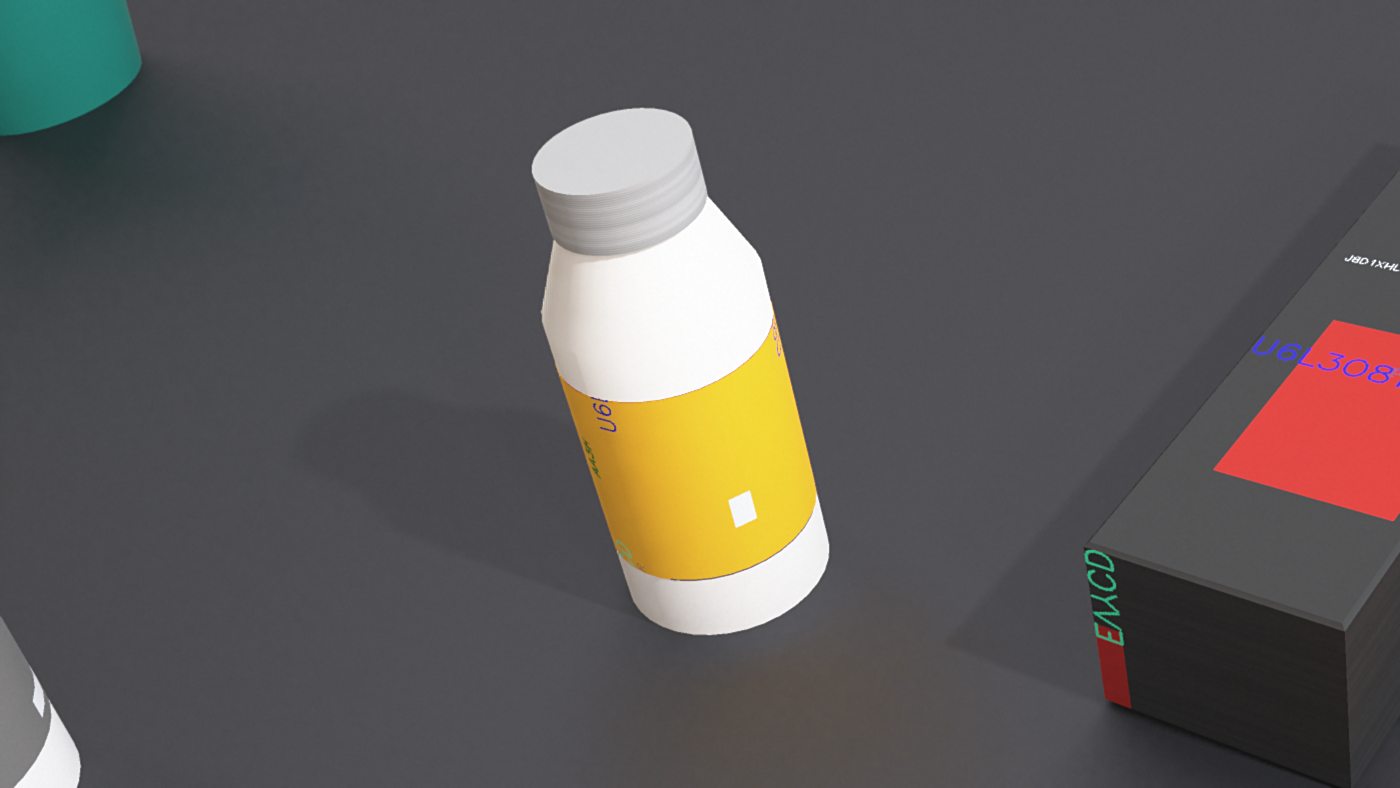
**Compute the depth of the bottle at (676, 378) in camera coordinates. Tell me briefly.**
It's roughly 14.3 in from the lens.

**Out of point (1075, 759) and point (1068, 189), which is closer in? Tell me briefly.**
Point (1075, 759) is closer to the camera.

**In three-dimensional space, how far apart are the bottle at (676, 378) and point (675, 184)? Tell me briefly.**
1.4 in or so.

**What depth does the camera see point (592, 449) at? Tell me briefly.**
About 15.1 in from the camera.

